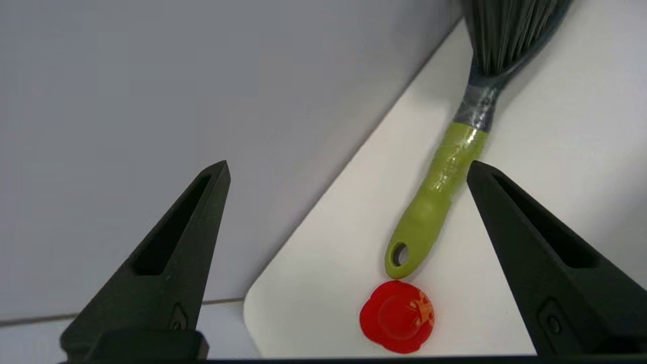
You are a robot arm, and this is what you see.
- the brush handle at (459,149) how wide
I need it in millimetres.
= 25
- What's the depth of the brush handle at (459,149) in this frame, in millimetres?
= 230
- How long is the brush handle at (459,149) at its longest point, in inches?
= 4.8
